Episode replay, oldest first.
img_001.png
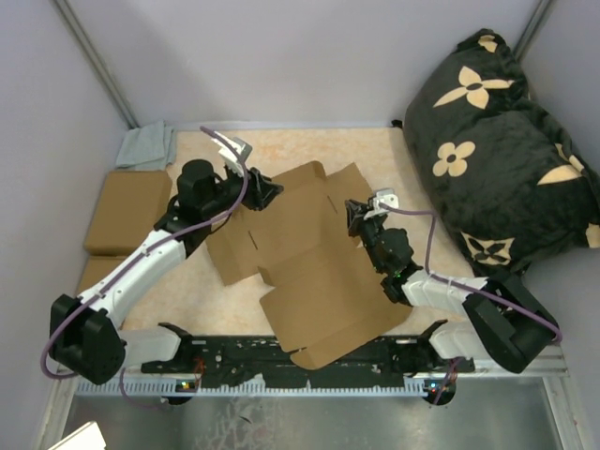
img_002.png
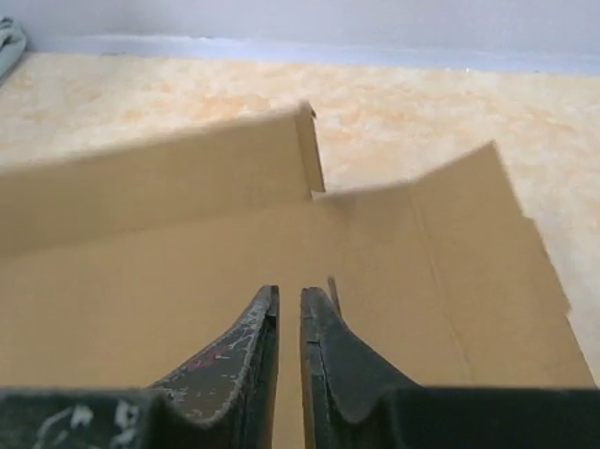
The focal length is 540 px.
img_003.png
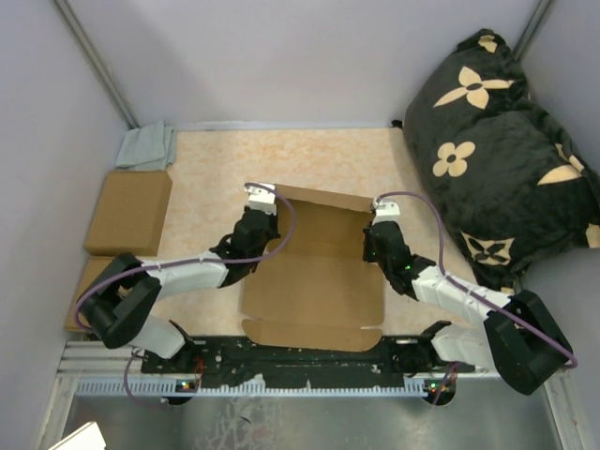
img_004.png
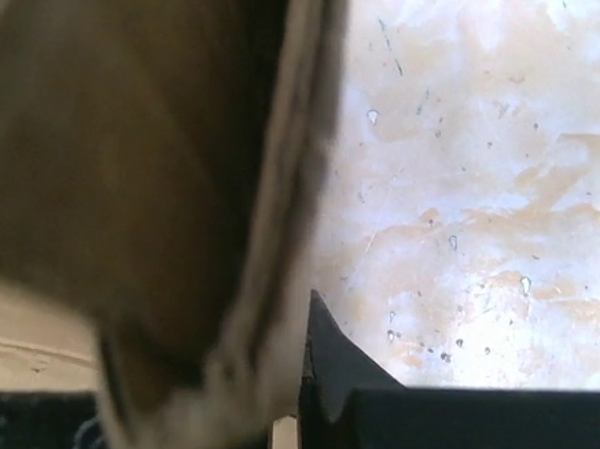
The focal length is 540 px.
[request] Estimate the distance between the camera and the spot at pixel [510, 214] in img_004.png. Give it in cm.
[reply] 19.8 centimeters
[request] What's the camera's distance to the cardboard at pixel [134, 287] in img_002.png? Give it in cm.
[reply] 36.3 centimeters
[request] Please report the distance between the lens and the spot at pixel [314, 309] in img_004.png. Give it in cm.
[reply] 13.1 centimeters
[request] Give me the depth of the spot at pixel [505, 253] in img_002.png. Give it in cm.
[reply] 33.1 centimeters
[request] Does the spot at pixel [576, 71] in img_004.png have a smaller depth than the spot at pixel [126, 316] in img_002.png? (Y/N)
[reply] Y
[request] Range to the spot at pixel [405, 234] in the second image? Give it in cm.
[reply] 37.4 centimeters
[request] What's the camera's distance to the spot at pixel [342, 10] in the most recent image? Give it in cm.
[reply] 21.3 centimeters
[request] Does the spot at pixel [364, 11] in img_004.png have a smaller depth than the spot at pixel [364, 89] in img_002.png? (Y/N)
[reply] Y
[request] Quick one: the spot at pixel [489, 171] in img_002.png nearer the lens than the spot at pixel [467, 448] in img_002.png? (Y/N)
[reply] N
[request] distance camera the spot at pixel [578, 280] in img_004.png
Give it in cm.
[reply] 19.3 centimeters
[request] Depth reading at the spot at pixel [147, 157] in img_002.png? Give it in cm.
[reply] 36.4 centimeters
